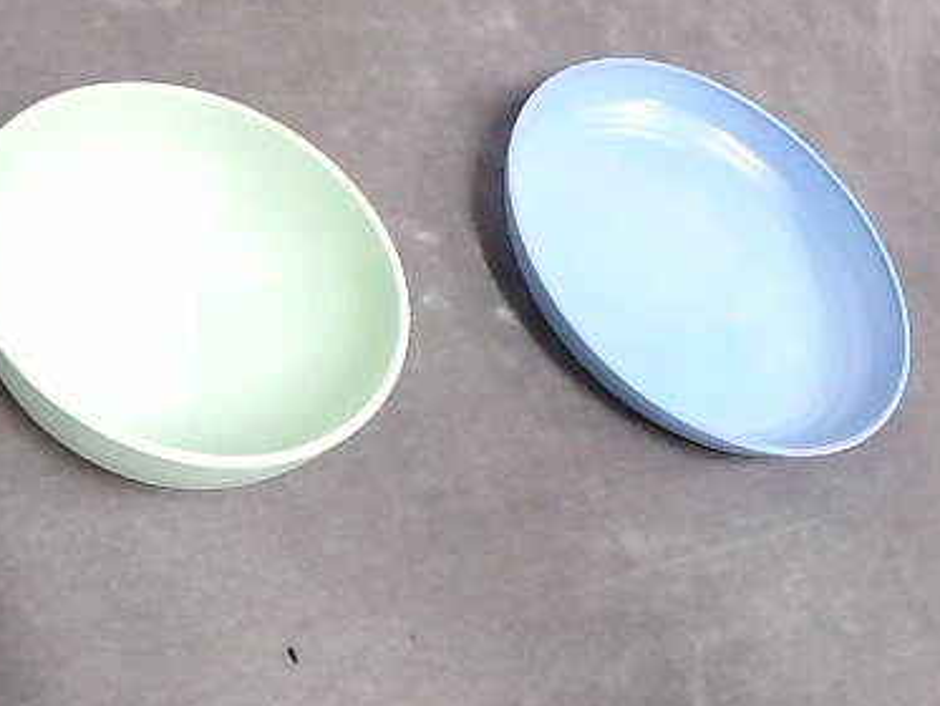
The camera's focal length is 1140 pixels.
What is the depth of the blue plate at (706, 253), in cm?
47.1
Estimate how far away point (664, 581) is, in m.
0.427
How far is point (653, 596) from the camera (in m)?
0.423
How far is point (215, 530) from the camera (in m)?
0.366
